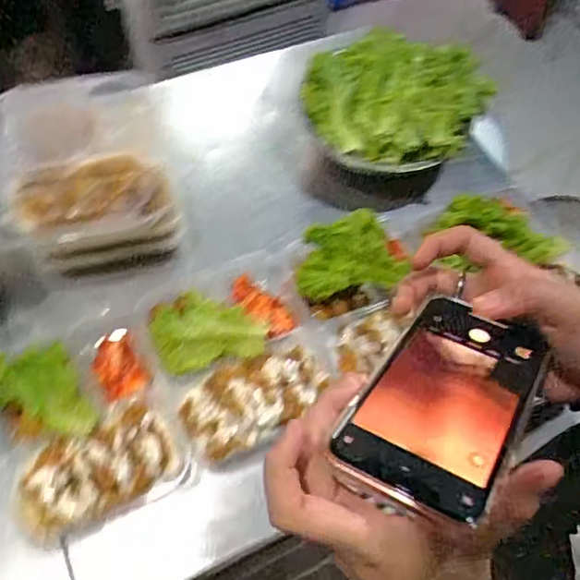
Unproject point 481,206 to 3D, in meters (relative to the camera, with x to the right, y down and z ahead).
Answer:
(0.235, -0.102, 0.715)

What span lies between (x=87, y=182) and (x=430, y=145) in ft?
1.407

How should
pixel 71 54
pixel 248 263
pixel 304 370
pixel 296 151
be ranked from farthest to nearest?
1. pixel 71 54
2. pixel 296 151
3. pixel 248 263
4. pixel 304 370

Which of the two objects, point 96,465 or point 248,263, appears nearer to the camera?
point 96,465

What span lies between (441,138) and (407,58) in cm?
13.4

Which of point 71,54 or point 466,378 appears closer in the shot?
point 466,378

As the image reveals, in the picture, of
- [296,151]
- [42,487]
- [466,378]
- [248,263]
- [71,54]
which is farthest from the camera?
[71,54]

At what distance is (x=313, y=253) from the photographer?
69.9cm

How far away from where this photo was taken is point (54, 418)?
0.585m

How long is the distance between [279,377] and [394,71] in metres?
0.451

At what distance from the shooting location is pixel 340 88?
796 mm

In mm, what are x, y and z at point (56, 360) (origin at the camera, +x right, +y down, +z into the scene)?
(-253, 77, 633)

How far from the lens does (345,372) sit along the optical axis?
25.31 inches

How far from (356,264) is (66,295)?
0.345 meters

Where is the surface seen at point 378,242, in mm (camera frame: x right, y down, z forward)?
(106, -57, 700)

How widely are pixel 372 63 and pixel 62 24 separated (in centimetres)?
76.2

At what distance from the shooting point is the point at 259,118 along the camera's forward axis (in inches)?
34.75

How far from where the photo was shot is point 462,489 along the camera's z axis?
25.1 centimetres

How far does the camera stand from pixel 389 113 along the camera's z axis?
0.775 metres

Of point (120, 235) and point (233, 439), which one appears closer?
point (233, 439)

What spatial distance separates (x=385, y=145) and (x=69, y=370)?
477 mm

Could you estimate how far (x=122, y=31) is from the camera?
1288 millimetres

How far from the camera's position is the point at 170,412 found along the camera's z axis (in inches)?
23.69
